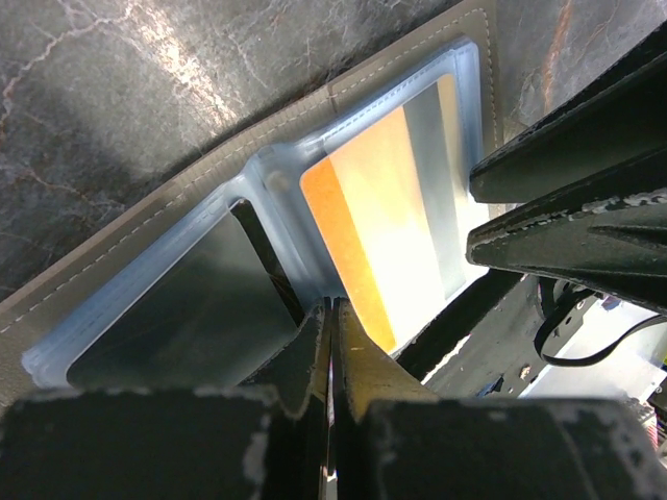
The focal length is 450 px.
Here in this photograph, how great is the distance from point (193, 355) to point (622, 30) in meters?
0.206

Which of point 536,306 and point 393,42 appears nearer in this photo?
point 393,42

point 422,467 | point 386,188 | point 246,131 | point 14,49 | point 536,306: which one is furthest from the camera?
point 536,306

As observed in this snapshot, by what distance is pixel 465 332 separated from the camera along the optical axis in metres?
0.228

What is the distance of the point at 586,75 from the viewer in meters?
0.182

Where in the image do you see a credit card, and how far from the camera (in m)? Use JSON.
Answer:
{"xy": [389, 207], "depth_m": 0.132}

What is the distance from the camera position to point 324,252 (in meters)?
0.126

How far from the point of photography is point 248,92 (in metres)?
0.106

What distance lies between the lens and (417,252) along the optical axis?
0.149 meters

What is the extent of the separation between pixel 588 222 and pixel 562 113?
3.3 centimetres

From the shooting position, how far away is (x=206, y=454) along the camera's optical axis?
3.1 centimetres

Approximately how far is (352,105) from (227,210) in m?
0.043

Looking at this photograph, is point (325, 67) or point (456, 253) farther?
point (456, 253)

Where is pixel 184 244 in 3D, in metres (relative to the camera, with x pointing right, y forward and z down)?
(-0.036, 0.111, -0.001)

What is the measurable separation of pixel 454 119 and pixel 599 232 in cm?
5.1

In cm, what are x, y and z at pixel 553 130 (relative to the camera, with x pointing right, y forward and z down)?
(5.9, 12.0, -3.2)

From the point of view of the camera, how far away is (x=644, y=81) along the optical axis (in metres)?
0.103

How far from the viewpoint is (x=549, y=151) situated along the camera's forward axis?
126 mm
